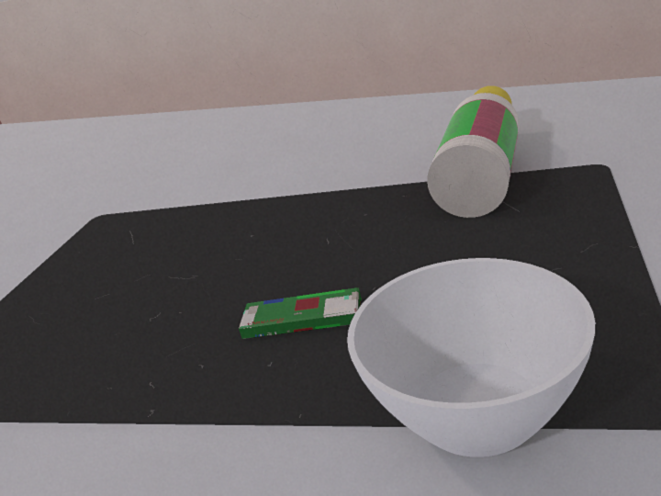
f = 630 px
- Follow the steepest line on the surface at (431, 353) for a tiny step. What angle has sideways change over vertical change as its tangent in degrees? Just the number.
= 30
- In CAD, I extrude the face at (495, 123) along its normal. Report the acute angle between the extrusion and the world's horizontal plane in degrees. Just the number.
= 54
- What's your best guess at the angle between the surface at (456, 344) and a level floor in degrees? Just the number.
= 60
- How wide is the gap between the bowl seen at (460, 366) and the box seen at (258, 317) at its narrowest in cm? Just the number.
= 5
